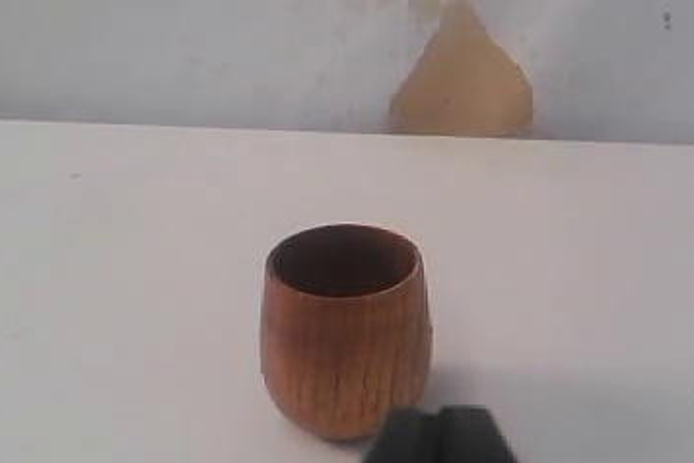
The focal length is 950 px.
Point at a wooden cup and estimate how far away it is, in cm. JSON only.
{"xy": [348, 333], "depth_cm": 37.6}
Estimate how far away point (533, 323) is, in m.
0.493
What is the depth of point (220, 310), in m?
0.495
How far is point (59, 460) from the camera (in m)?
0.393
